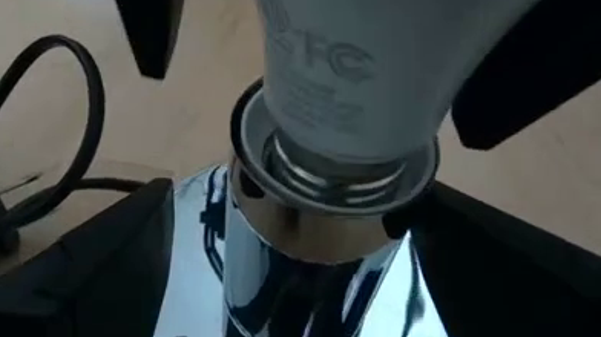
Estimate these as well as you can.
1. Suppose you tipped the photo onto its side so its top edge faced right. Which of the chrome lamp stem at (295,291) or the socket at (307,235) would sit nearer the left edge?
the chrome lamp stem
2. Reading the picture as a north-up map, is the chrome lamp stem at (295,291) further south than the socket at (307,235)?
yes
